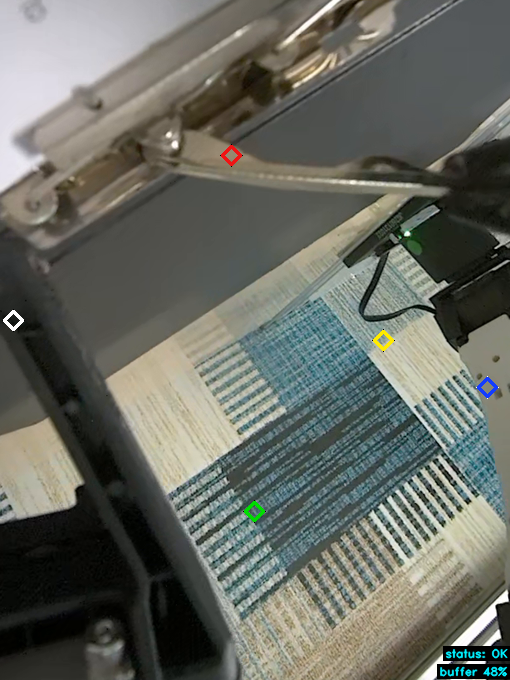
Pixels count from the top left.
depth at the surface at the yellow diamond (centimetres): 86.6
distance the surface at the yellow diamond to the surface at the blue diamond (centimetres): 39.3
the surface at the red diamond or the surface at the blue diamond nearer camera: surface at the red diamond
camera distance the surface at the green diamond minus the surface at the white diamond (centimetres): 65.2
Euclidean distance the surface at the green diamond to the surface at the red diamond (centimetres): 68.9
